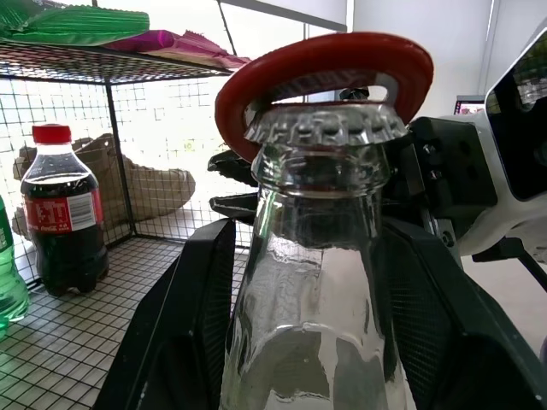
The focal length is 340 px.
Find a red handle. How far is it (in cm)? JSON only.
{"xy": [335, 61], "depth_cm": 5.8}
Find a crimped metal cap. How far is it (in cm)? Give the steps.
Location: (350, 130)
Edge pixels: (250, 125), (403, 125)
Span in pixels = 403 - 250 = 153 px
Real span ≈ 3.2 cm
Distance = focal length · real span / span in pixels = 340 · 3.2 / 153 = 7.1 cm
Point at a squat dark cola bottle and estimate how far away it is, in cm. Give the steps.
Location: (60, 187)
Edge pixels: (51, 125), (73, 286)
Span in pixels = √((73 - 51)² + (286 - 125)²) = 162 px
Real span ≈ 15.0 cm
Distance = focal length · real span / span in pixels = 340 · 15.0 / 162 = 31.5 cm
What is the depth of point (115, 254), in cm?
40.4
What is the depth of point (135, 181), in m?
0.48
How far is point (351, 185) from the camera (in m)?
0.07
